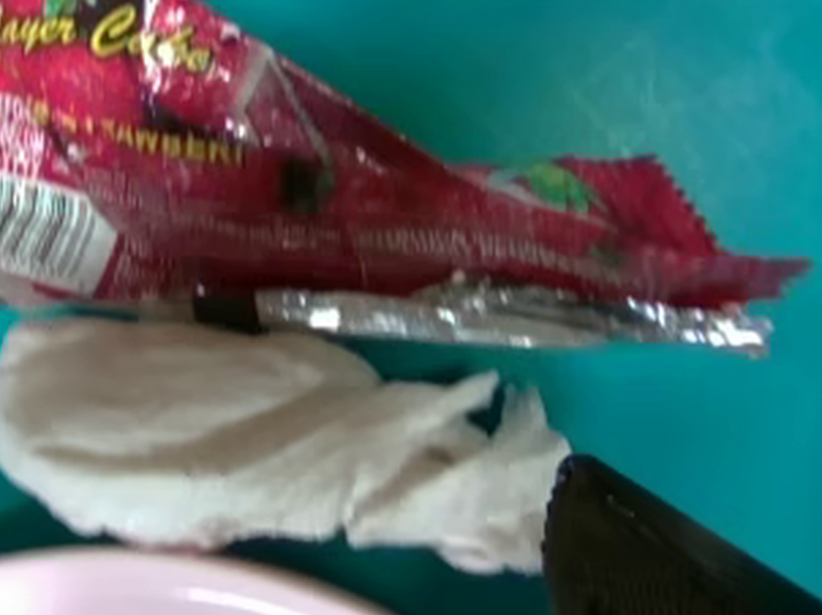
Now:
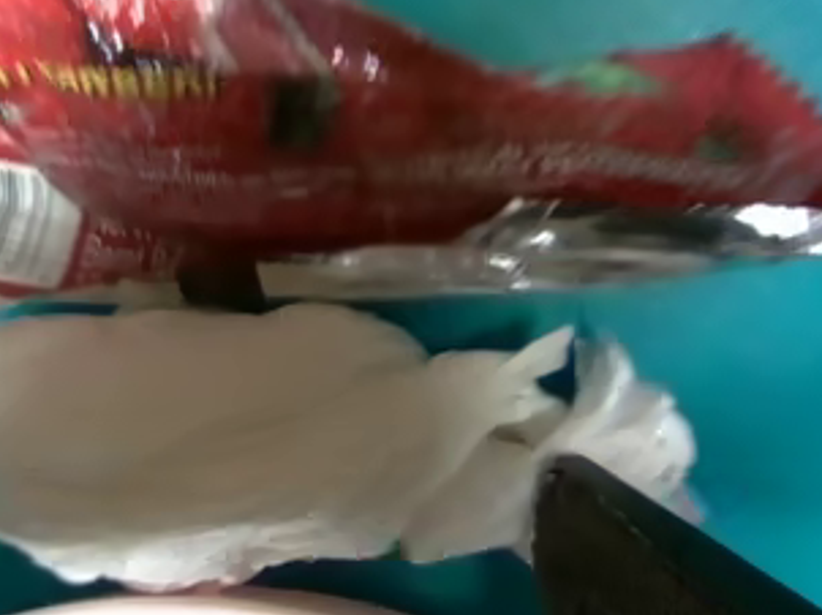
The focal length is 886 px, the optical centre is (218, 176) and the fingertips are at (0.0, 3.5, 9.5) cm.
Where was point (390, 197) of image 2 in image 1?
[365, 258]
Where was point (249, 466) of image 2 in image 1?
[235, 452]
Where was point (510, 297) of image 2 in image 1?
[453, 346]
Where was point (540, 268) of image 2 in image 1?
[475, 326]
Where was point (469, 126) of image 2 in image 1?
[429, 213]
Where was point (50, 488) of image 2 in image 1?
[74, 455]
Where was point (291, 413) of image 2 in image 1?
[270, 416]
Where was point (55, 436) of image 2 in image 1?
[83, 414]
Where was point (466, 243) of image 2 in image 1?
[421, 299]
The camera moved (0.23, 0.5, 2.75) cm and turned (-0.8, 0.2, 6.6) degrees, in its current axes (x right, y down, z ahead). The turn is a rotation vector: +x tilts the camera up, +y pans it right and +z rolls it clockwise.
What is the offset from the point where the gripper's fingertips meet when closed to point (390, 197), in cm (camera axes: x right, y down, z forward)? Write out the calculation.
In image 1: (365, 258)
Lens distortion: small
With the camera's turn undone = (365, 258) rotated by (0.8, -0.2, -6.6) degrees = (369, 228)
Disparity in y = 228 - 197 = 31 px
Pixels from centre = 228 - 176 = 52 px
Depth = (focal length · move down - pixels from centre · move ahead) / disparity = (886 · 0.5 - 52 · 2.75) / 31 = (443 - 143) / 31 = 300 / 31 = 9.7 cm
Right of the camera = (x - centre x) · depth / focal length = (390 - 218) · 9.7 / 886 = 1.9 cm
Down from the camera = (y - centre y) · depth / focal length = (197 - 176) · 9.7 / 886 = 0.2 cm
From the fingertips = (right, down, depth) - fingertips = (1.9, 0.2, 9.7) - (0.0, 3.5, 9.5) = (1.9, -3.3, 0.2) cm
Between the fingers? no
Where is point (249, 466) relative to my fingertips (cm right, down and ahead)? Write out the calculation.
In image 1: (235, 452)
Lens distortion: small
With the camera's turn undone = (235, 452) rotated by (0.8, -0.2, -6.6) degrees = (263, 435)
Disparity in y = 435 - 466 = -31 px
Pixels from centre = 435 - 176 = 259 px
Depth = (focal length · move down - pixels from centre · move ahead) / disparity = (886 · 0.5 - 259 · 2.75) / (-31) = (443 - 712.25) / (-31) = -269.25 / (-31) = 8.7 cm
Right of the camera = (x - centre x) · depth / focal length = (249 - 218) · 8.7 / 886 = 0.3 cm
Down from the camera = (y - centre y) · depth / focal length = (466 - 176) · 8.7 / 886 = 2.8 cm
From the fingertips = (right, down, depth) - fingertips = (0.3, 2.8, 8.7) - (0.0, 3.5, 9.5) = (0.3, -0.7, -0.8) cm
Between the fingers? yes
